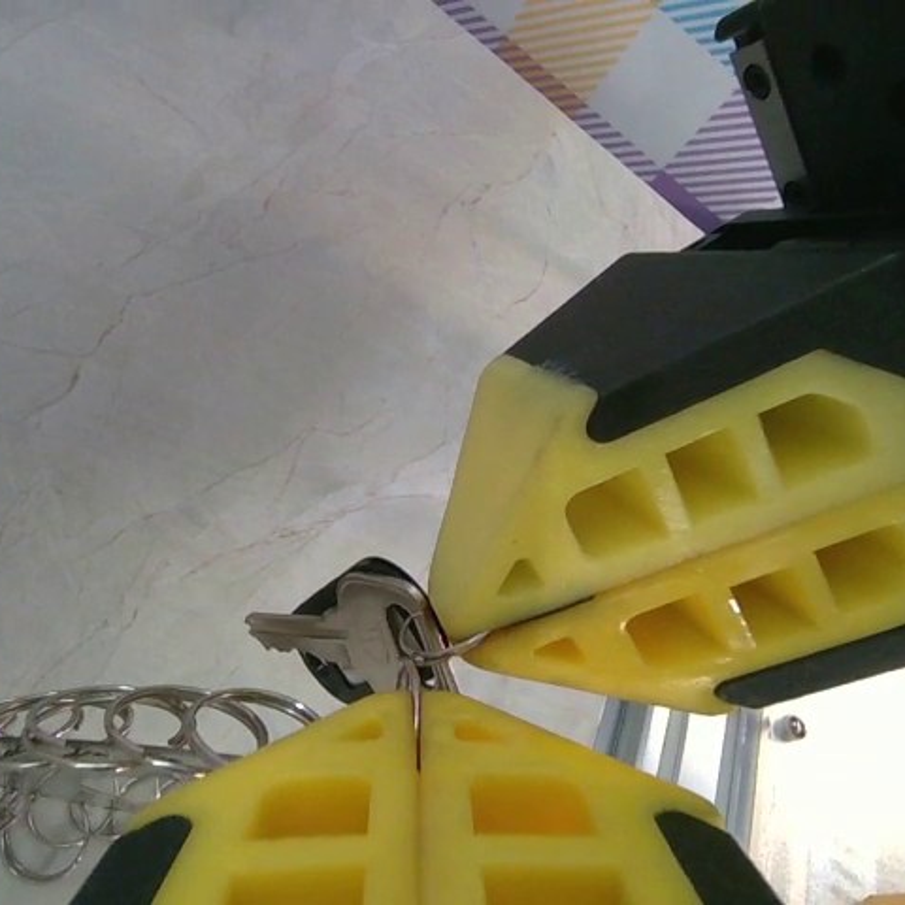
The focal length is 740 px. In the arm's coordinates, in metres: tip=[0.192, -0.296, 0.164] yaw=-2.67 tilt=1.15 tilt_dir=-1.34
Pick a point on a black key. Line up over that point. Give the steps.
Black key: pixel (330, 675)
Where the gripper would land: (161, 875)
Offset right in the image: about 0.001 m
Offset up in the image: about 0.020 m
Image right, in the arm's axes = (cos(yaw), sin(yaw)) = (cos(-2.67), sin(-2.67)) = (-0.891, -0.454)
Image up, in the arm's axes = (-sin(yaw), cos(yaw)) = (0.454, -0.891)
Move = offset right * image right + offset up * image up = 0.001 * (-0.891, -0.454) + 0.020 * (0.454, -0.891) = (0.008, -0.018) m
Target = tip + move = (0.192, -0.296) + (0.008, -0.018) = (0.200, -0.314) m
Distance to move = sqrt(0.008^2 + (-0.018)^2) = 0.01970 m
Lined up before the move (within 0.02 m)? 0.01970 < 0.02, so yes
